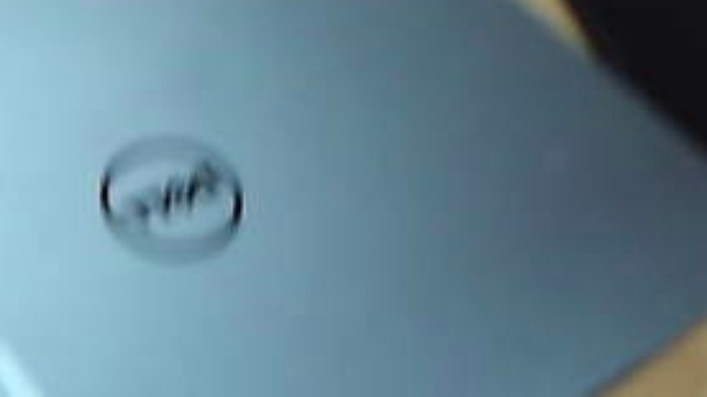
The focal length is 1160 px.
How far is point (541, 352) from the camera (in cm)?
31.7
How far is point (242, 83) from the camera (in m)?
0.36
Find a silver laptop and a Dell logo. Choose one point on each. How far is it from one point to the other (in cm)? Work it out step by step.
Silver laptop: at (298, 213), depth: about 33.1 cm
Dell logo: at (172, 201), depth: about 32.5 cm
Difference across the image: about 3.5 cm
Depth difference = 33.1 - 32.5 = 0.6 cm
Straight-line distance = sqrt(difference across the image^2 + depth difference^2) = sqrt(3.5^2 + 0.6^2) = 3.6 cm
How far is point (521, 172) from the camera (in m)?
0.36
